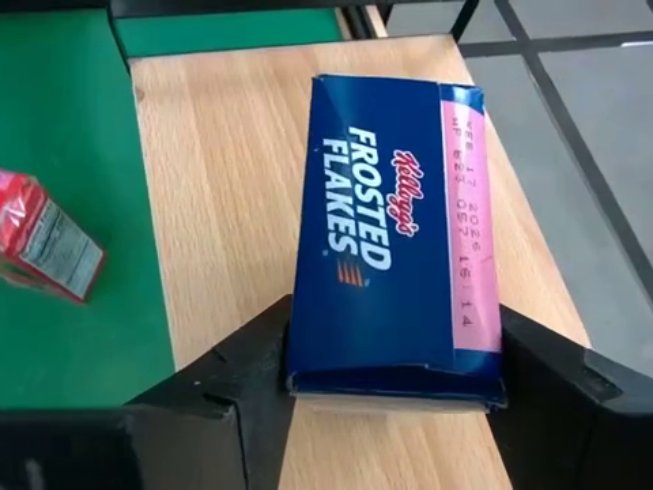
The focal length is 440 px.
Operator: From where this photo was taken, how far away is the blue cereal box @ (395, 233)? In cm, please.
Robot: About 8.6 cm.
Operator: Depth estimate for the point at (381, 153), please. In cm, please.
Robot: 9.2 cm from the camera.
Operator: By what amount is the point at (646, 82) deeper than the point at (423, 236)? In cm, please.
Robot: Just about 157.5 cm.
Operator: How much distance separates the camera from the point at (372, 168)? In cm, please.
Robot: About 9.0 cm.
